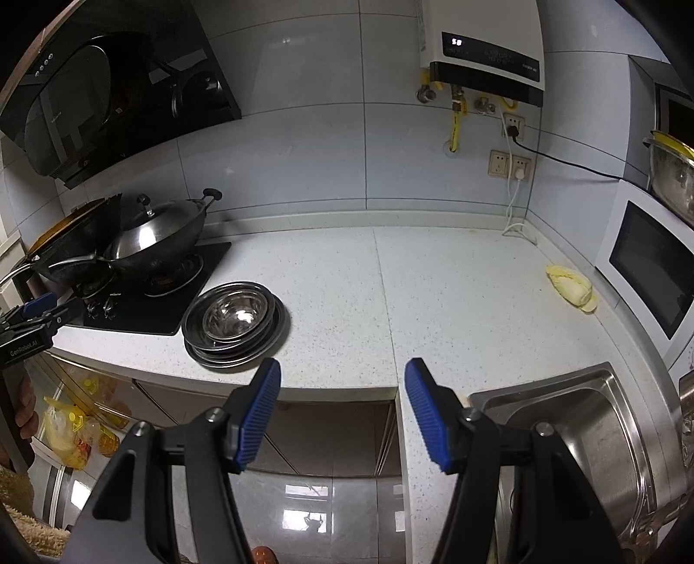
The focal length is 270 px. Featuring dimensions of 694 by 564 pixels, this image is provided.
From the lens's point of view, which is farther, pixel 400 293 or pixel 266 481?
pixel 266 481

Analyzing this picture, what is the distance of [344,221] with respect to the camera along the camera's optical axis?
81.0 cm

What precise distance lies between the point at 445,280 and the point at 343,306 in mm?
246

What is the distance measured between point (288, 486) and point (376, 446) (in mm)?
563

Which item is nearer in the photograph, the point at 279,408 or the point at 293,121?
the point at 279,408

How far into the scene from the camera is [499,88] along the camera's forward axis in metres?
0.42

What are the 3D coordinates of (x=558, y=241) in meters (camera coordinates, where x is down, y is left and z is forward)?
(-0.157, -0.658, 0.609)

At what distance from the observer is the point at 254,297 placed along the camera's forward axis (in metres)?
0.50

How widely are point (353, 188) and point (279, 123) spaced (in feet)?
0.97

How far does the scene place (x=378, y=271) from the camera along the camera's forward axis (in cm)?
62.2

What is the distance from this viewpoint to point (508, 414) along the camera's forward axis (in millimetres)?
324

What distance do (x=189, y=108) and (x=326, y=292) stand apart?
653 millimetres

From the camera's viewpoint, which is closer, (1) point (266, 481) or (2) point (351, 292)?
(2) point (351, 292)

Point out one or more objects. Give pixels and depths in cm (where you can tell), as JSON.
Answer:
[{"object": "steel sink", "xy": [577, 434]}, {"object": "yellow cloth", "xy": [571, 289], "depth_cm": 48.1}, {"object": "bowl", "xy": [232, 317], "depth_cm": 49.0}, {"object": "microwave", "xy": [651, 260]}, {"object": "counter", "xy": [434, 282], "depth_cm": 58.2}]

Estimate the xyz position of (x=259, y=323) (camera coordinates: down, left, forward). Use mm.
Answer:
(52, 143, 434)

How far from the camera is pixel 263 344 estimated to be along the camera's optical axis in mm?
430

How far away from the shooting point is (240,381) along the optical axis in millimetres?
395

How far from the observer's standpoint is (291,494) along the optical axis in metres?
0.84
